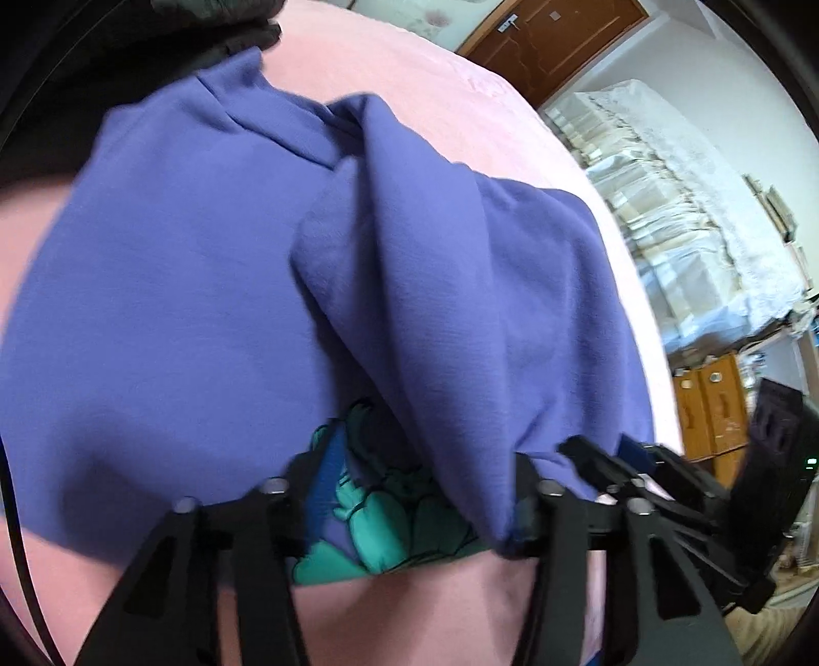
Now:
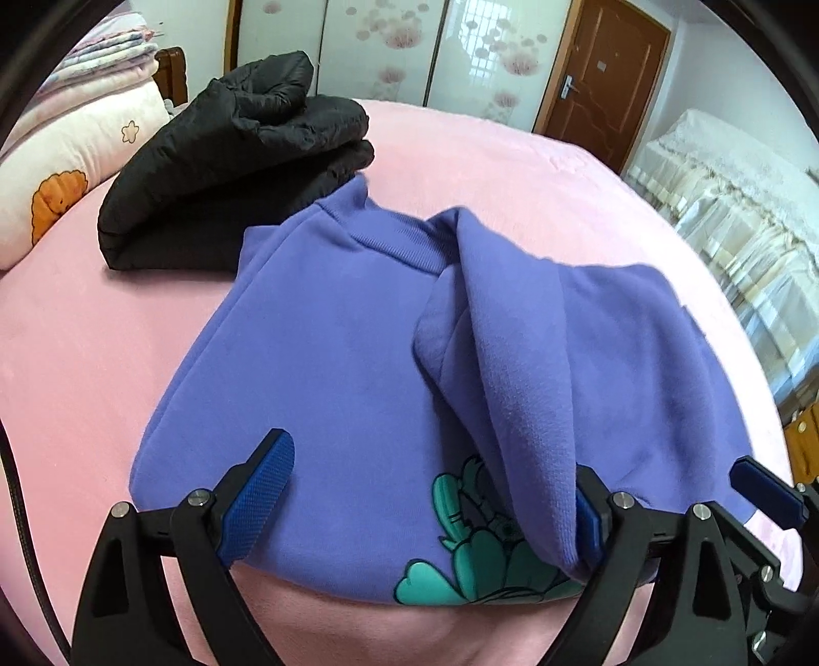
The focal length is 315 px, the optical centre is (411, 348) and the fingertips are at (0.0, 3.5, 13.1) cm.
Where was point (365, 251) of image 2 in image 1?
[245, 134]
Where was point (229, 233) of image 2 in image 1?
[83, 120]
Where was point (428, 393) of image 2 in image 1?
[309, 317]
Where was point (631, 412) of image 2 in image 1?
[546, 347]
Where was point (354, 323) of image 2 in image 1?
[222, 223]
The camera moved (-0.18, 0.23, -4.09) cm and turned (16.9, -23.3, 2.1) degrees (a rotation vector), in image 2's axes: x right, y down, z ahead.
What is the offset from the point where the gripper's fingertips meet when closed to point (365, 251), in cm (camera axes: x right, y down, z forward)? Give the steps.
Same point in image 1: (245, 134)
Lens distortion: too large to triangulate
Depth by eye ≈ 21.3 cm
Right of the camera ≈ -3.2 cm
Down from the camera ≈ -6.8 cm
From the fingertips = (right, down, depth) - fingertips = (-3.2, -6.8, 21.3) - (0.0, 3.5, 13.1) = (-3.2, -10.3, 8.2) cm
Would the fingertips close on that exact spot? no
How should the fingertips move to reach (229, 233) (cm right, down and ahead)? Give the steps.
Same point in image 1: (83, 120)
Lens distortion: too large to triangulate
Depth by eye ≈ 21.2 cm
Right of the camera ≈ -14.8 cm
Down from the camera ≈ -9.3 cm
From the fingertips = (right, down, depth) - fingertips = (-14.8, -9.3, 21.2) - (0.0, 3.5, 13.1) = (-14.8, -12.8, 8.1) cm
Would the fingertips close on that exact spot? no
